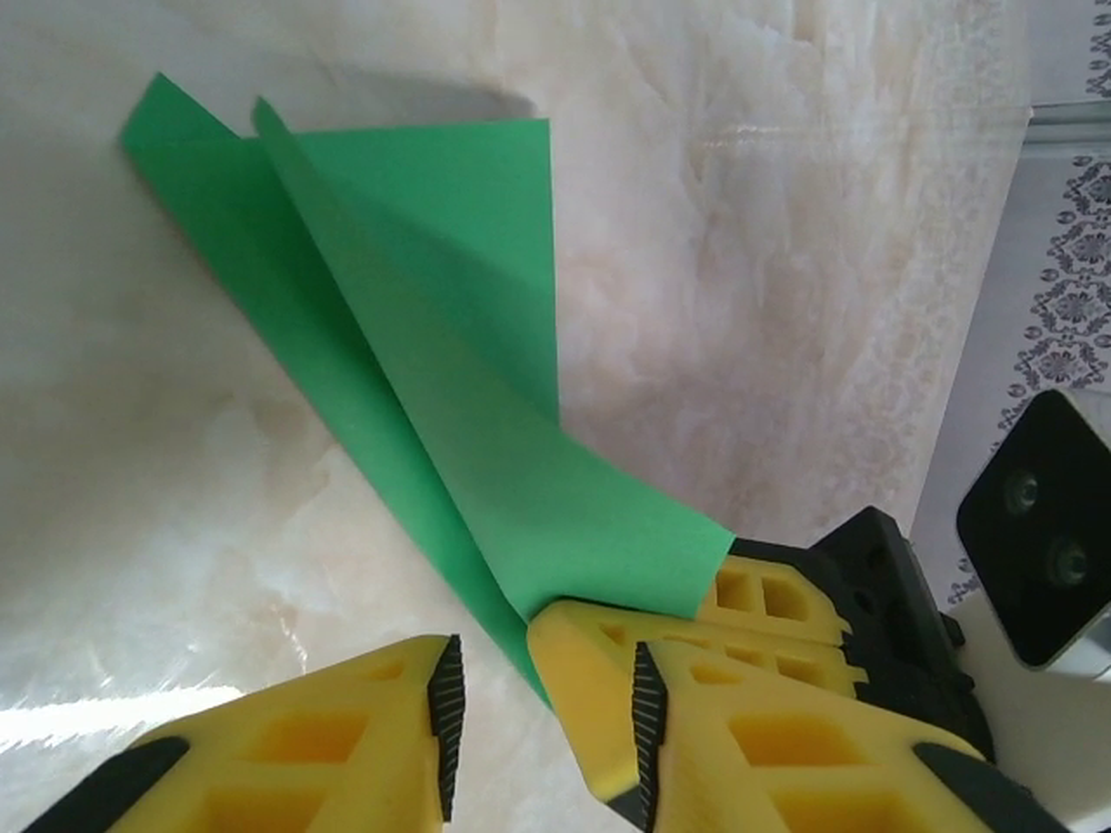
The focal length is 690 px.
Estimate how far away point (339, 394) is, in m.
0.12
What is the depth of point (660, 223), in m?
0.19
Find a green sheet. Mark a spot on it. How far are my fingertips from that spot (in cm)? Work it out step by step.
Where the fingertips would meet: pixel (549, 671), depth ≈ 9.4 cm
Green sheet: pixel (448, 209), depth ≈ 13.0 cm
Ahead = object depth - fingertip depth = 13.0 - 9.4 = 3.6 cm
Right of the fingertips ≈ -1.9 cm
Down from the fingertips ≈ -7.5 cm
Straight-line distance = √(ahead² + right² + down²) = √(3.6² + (-1.9)² + (-7.5)²) = 8.5 cm
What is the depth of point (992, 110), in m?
0.50
